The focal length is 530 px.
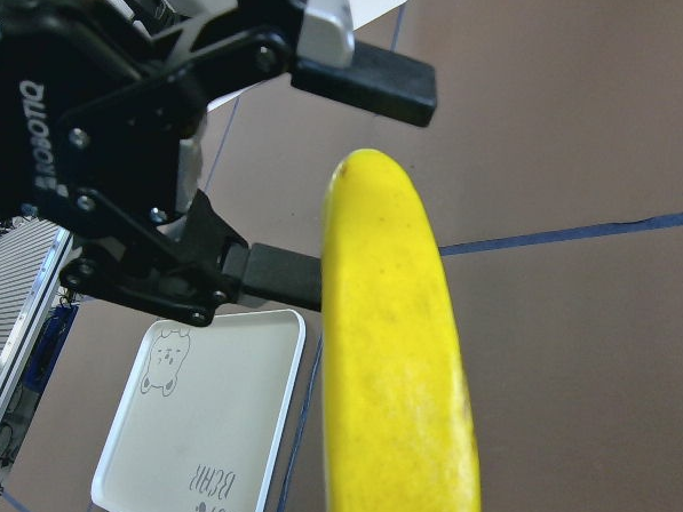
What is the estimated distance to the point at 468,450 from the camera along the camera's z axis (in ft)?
0.377

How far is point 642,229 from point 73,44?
1.207 feet

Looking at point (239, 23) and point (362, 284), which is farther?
point (239, 23)

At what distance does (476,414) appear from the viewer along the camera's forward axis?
0.403m

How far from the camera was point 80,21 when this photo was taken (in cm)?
15.5

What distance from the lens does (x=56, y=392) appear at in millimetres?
1031

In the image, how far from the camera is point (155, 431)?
713 mm

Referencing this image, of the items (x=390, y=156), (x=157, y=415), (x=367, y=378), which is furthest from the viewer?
(x=157, y=415)

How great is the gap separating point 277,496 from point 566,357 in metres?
0.307

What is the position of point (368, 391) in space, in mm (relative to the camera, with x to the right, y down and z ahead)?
(6, 30, 118)

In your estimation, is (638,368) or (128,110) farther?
(638,368)

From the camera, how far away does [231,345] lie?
0.670 m

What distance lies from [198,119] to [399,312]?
93 mm

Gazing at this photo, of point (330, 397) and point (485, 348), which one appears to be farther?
point (485, 348)

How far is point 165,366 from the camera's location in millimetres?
768

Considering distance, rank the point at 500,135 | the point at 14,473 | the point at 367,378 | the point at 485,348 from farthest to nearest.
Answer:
the point at 14,473 → the point at 500,135 → the point at 485,348 → the point at 367,378

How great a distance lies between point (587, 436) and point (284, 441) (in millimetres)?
299

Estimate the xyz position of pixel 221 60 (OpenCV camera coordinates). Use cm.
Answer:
(-3.5, -5.7, 15.5)

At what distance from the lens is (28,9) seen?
0.151 meters

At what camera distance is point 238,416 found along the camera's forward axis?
60.1cm

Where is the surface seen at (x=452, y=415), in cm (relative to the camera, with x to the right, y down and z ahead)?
(2.5, 3.6, 11.7)

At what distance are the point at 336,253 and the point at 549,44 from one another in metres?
0.472
